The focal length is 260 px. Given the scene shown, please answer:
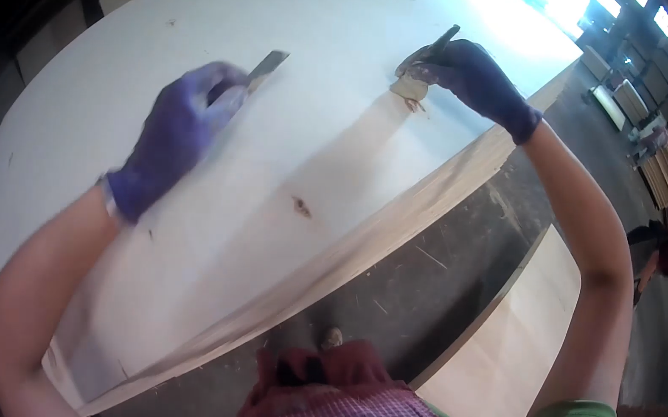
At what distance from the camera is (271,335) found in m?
1.260

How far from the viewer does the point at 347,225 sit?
216 mm

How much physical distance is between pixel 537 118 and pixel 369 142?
0.566ft

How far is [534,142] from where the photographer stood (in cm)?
18.8

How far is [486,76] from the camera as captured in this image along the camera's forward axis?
0.200 metres

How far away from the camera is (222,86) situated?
204mm

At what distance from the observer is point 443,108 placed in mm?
282

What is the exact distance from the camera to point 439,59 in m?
0.225

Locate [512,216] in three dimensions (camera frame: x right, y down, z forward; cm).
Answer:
(134.7, 5.4, 164.3)

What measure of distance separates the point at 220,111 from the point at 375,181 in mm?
150

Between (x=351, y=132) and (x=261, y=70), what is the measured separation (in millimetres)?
112

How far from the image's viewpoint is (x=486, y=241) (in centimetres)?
156.4

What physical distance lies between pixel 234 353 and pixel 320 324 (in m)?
0.512

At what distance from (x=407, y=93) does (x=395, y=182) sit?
0.116 m

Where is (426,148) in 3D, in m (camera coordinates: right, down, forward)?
(0.095, -0.062, 0.250)

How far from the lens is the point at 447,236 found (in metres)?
1.537

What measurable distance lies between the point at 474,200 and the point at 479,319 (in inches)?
34.10

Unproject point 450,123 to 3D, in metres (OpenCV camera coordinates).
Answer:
(0.135, -0.099, 0.271)
